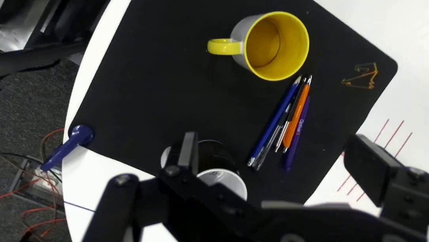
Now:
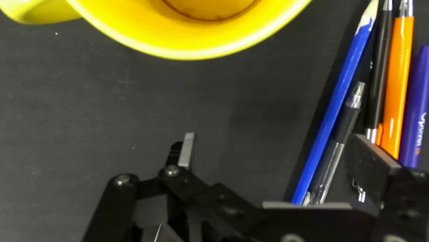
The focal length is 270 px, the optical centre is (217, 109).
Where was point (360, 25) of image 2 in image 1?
[294, 83]
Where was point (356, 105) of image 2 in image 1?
[287, 111]
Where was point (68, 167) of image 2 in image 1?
[160, 109]
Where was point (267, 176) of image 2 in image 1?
[246, 134]
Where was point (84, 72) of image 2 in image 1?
[189, 69]
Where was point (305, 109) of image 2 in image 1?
[268, 109]
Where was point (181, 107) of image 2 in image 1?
[222, 95]
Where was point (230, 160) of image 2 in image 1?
[233, 123]
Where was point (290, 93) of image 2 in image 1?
[265, 101]
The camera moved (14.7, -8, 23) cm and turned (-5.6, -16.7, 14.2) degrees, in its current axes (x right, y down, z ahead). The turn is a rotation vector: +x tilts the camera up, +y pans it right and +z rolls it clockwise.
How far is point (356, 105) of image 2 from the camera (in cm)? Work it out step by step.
Same point in image 1: (287, 111)
Lens distortion: small
Without the rotation = (287, 111) rotated by (5.6, 16.7, -14.2) degrees = (375, 53)
Parallax in y = 53 - 105 = -52 px
Pixels from centre = 53 - 109 = -56 px
Depth = (focal length * move down - pixels from centre * move ahead) / parallax = (270 * (-8) - (-56) * 23) / (-52) = (-2160 - (-1288)) / (-52) = -872 / (-52) = 16.8 cm
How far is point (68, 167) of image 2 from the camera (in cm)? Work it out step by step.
Same point in image 1: (160, 109)
Lens distortion: small
Without the rotation = (160, 109) rotated by (5.6, 16.7, -14.2) degrees = (237, 87)
Parallax in x = 237 - 68 = 169 px
Pixels from centre = 237 - 217 = 20 px
Depth = (focal length * move right - pixels from centre * move ahead) / parallax = (270 * 14.7 - 20 * 23) / 169 = (3969 - 460) / 169 = 3509 / 169 = 20.8 cm
